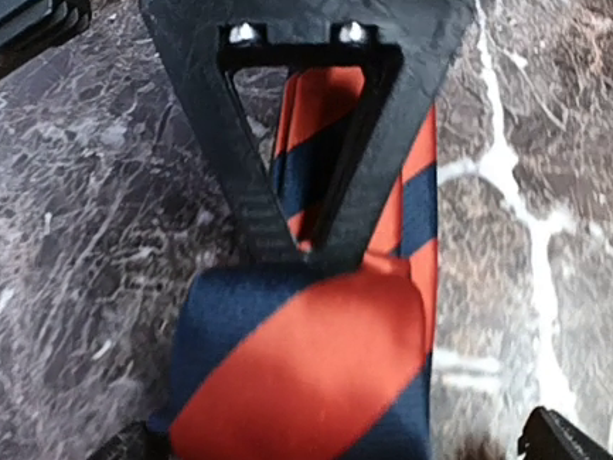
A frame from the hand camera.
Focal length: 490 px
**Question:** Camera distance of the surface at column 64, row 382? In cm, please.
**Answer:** 12.0

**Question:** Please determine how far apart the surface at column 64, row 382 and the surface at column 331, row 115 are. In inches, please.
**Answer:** 4.4

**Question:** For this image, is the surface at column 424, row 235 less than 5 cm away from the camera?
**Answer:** no

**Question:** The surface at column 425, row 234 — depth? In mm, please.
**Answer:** 129

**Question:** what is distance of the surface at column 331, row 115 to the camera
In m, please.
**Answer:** 0.145

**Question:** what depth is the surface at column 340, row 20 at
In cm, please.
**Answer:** 8.4

